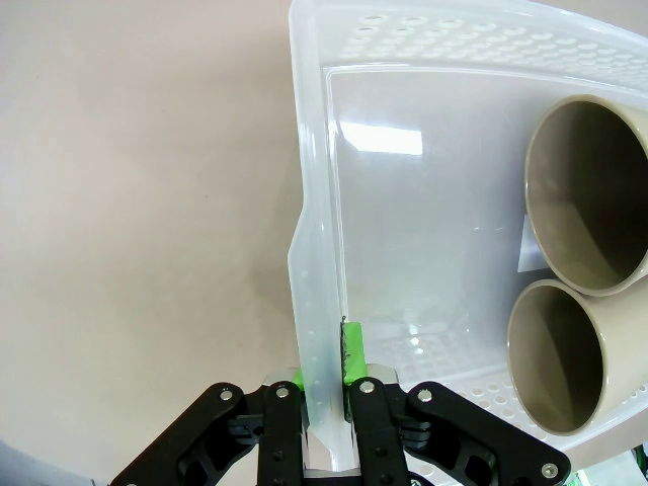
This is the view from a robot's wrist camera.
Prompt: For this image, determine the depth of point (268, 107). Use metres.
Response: 0.173

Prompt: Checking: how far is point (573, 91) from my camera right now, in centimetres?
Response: 16.2

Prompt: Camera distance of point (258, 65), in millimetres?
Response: 166

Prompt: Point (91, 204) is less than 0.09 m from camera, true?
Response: no

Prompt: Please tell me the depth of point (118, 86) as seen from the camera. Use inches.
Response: 6.5

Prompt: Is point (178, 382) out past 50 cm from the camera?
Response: no

